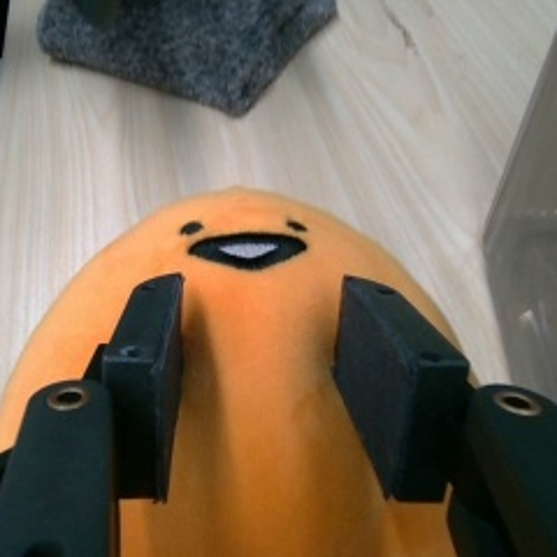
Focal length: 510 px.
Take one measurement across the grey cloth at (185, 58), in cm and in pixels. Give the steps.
Physical span ≈ 15.6 cm
Edges: (52, 58), (293, 58)
Span in the image = 293 - 52 = 241 px
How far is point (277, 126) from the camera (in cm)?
28.3
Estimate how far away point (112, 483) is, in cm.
5.3
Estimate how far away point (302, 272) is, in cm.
9.4
